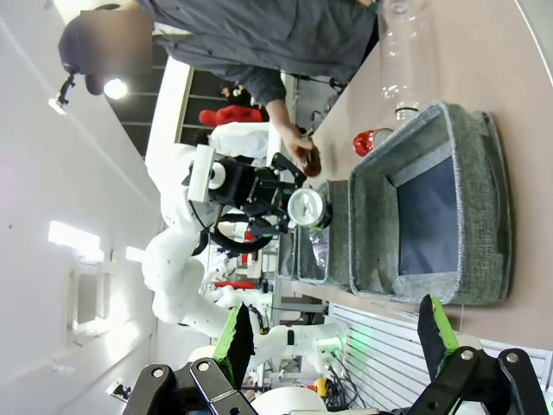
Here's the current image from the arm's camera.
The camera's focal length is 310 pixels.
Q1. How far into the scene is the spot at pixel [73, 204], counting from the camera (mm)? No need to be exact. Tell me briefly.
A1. Somewhere near 2523 millimeters.

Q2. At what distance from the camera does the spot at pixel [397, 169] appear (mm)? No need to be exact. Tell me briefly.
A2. About 493 millimeters.

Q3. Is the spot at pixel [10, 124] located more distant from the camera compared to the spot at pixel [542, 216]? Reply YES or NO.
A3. YES

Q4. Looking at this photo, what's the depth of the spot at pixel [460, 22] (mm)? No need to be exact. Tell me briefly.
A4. About 328 millimeters.

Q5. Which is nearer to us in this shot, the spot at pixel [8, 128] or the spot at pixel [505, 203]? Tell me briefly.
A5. The nearer one is the spot at pixel [505, 203].

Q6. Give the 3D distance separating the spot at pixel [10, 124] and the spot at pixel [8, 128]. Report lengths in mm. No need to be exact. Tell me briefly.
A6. Estimated: 37 millimeters.

